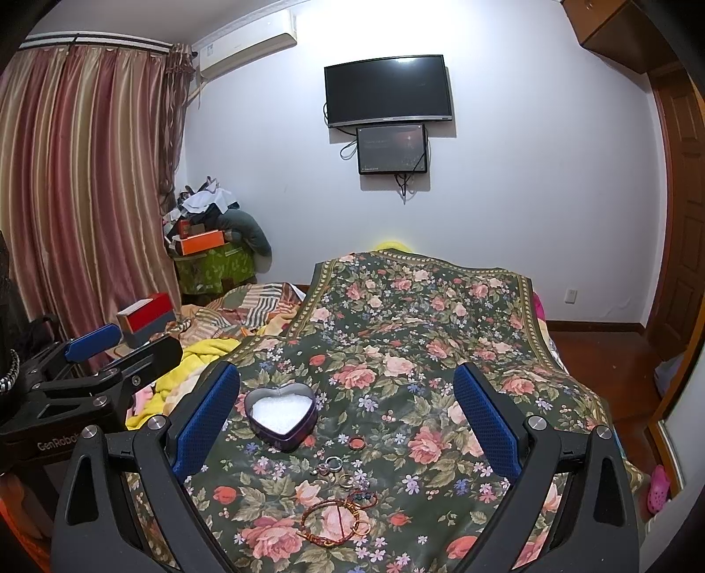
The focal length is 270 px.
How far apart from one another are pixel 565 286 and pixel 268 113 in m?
2.305

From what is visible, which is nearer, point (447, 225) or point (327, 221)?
point (447, 225)

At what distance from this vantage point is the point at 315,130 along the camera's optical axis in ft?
4.924

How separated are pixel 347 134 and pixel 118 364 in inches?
66.54

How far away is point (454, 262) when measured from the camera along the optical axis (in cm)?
155.1

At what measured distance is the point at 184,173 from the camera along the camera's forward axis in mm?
1878

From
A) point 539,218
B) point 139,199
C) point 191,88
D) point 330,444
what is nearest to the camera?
point 330,444

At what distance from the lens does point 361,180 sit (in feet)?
5.051

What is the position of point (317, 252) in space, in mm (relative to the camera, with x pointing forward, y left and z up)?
(1808, 172, 260)

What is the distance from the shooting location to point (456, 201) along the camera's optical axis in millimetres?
1410

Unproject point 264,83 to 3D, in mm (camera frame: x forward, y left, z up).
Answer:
(1460, 565, 1476)

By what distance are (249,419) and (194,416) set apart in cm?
29.0

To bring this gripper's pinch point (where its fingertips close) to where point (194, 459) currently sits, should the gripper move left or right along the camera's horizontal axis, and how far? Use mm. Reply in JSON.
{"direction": "left", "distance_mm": 48}

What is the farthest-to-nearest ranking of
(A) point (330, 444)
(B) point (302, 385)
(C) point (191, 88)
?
(C) point (191, 88)
(B) point (302, 385)
(A) point (330, 444)

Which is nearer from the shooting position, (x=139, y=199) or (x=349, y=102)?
(x=349, y=102)

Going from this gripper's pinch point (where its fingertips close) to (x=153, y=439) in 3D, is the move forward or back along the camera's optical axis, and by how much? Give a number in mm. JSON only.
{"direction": "back", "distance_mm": 72}

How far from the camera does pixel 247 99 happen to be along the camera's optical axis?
1537 mm

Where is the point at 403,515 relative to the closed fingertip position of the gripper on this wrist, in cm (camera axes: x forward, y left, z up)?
(7.6, -6.0, -19.5)

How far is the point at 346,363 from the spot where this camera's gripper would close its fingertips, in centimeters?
31.2

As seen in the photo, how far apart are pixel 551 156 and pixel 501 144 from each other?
1.109ft

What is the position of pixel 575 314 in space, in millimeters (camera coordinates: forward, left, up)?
(1364, -1592, -157)

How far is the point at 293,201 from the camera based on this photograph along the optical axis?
5.650 ft

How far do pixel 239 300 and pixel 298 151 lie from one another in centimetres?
102.9

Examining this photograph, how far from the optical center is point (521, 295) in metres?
0.756

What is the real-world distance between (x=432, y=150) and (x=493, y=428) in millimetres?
1595

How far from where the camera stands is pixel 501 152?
47.63 inches

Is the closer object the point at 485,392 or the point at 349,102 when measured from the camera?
the point at 485,392
